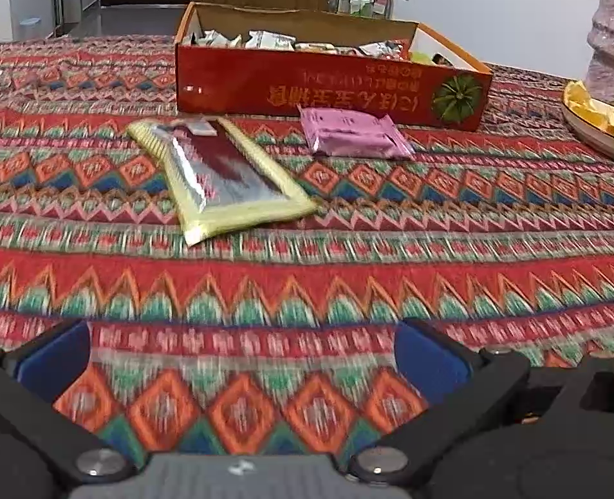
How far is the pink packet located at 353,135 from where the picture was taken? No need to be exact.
approx. 40 cm
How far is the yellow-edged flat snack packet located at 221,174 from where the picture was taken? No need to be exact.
approx. 33 cm
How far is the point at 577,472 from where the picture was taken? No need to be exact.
approx. 5 cm
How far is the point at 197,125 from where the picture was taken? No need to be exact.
approx. 39 cm
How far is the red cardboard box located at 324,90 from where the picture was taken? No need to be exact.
approx. 44 cm
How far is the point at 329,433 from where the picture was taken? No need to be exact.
approx. 20 cm
